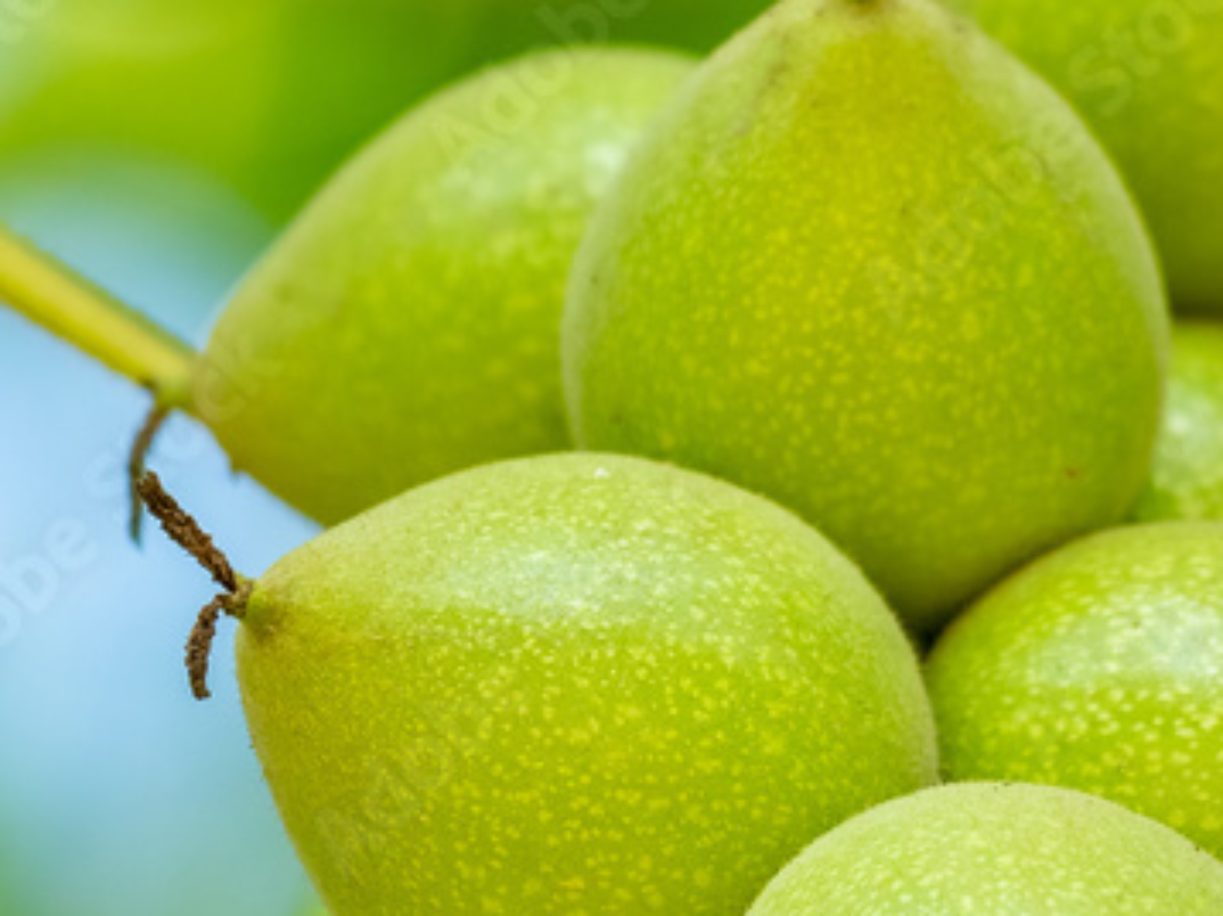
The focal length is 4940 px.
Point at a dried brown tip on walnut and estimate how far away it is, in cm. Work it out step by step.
Position in the image: (203, 558)
Endpoints: (145, 466), (206, 695)
Size in the image = sqrt((206 - 145)**2 + (695 - 466)**2) = 237 px
True size ~ 1.4 cm
Distance from the camera = focal length * true size / size in the image = 4940 * 1.4 / 237 = 29.2 cm
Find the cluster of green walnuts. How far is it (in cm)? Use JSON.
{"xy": [907, 593], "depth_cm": 31.6}
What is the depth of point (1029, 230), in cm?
30.5
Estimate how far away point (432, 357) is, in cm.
32.8
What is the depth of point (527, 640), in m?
0.286
